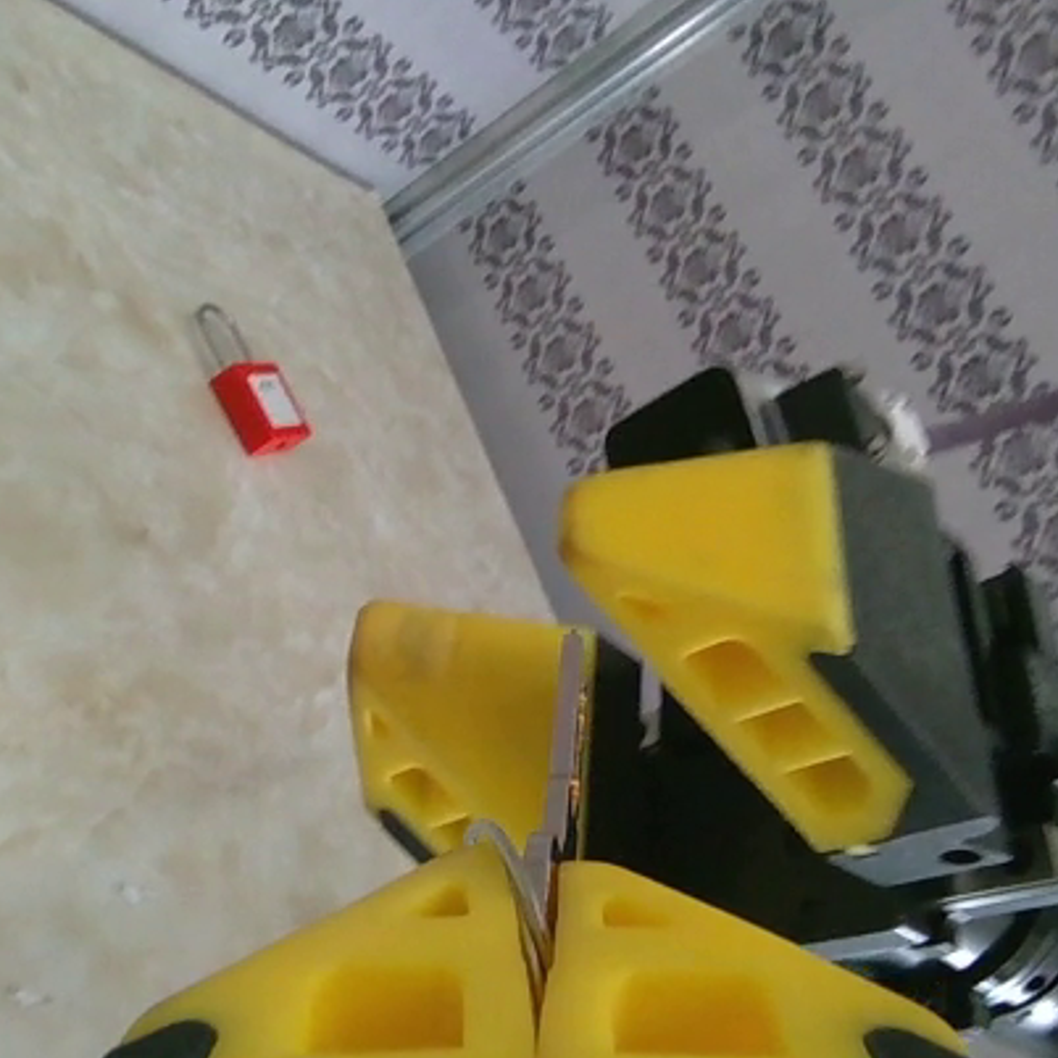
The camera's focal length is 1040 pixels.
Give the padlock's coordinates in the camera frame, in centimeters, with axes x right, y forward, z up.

(-14.3, 53.3, 7.6)

